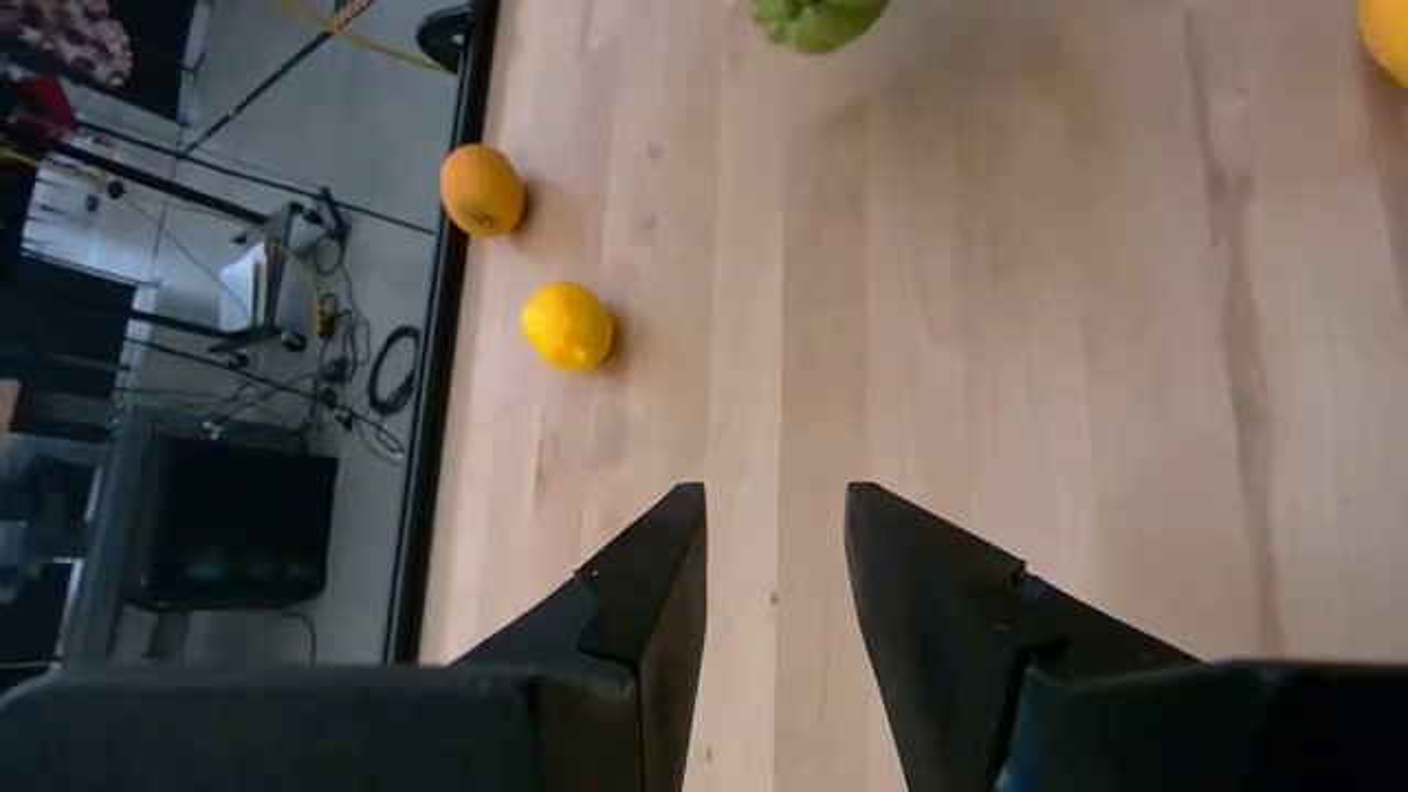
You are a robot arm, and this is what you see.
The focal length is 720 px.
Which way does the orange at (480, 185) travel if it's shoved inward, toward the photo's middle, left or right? right
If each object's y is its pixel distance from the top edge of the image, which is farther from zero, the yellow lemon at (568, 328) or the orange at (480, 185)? the yellow lemon
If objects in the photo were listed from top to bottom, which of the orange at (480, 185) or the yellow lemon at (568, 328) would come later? the yellow lemon
